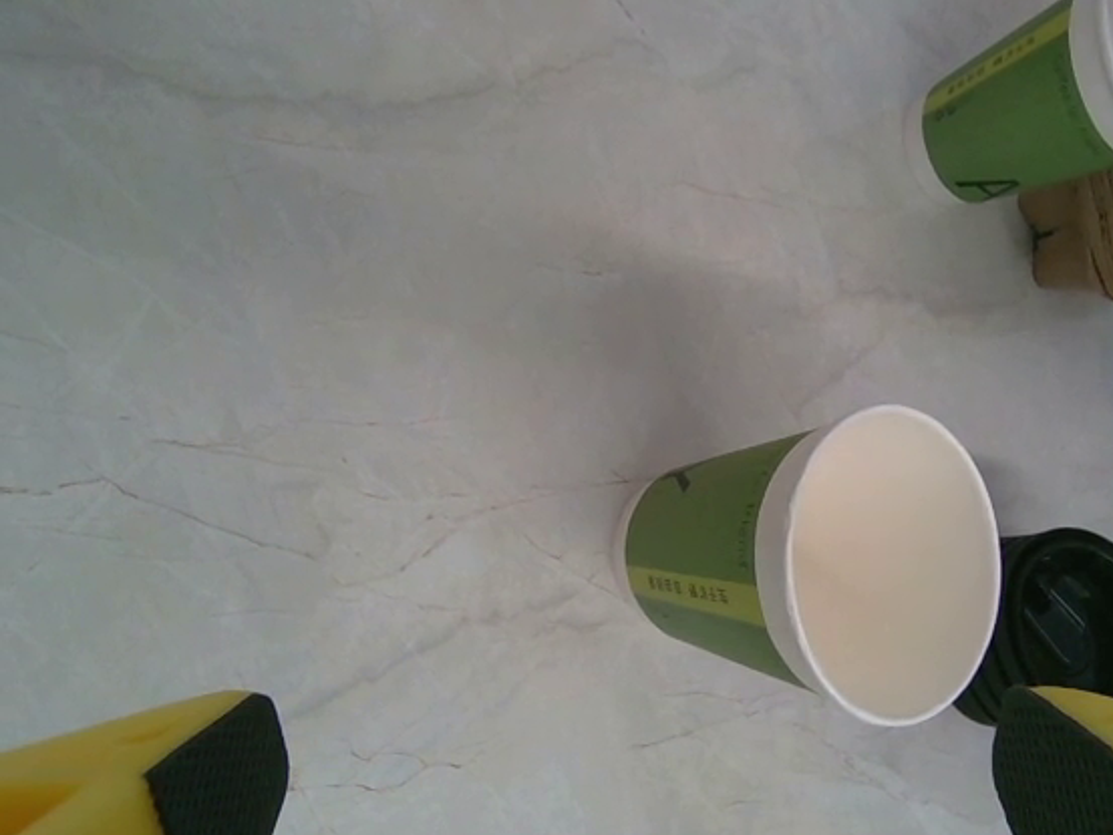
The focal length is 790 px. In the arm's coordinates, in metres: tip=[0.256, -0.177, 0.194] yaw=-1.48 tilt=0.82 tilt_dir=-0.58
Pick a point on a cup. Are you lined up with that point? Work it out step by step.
Cup: pixel (830, 560)
Going straight down, the gripper lands at: (310, 626)
Error right in the image ≈ 0.171 m
Error up in the image ≈ 0.019 m
Image right, in the arm's axes = (cos(yaw), sin(yaw)) = (cos(-1.48), sin(-1.48)) = (0.091, -0.996)
Image up, in the arm's axes = (-sin(yaw), cos(yaw)) = (0.996, 0.091)
Move = error right · image right + error up · image up = 0.171 · (0.091, -0.996) + 0.019 · (0.996, 0.091) = (0.034, -0.169) m
Target = tip + move = (0.256, -0.177) + (0.034, -0.169) = (0.290, -0.346) m
Length of the move = √(0.034² + (-0.169)²) = 0.172 m
Lined up (within 0.02 m)? 0.172 ≥ 0.02, so no
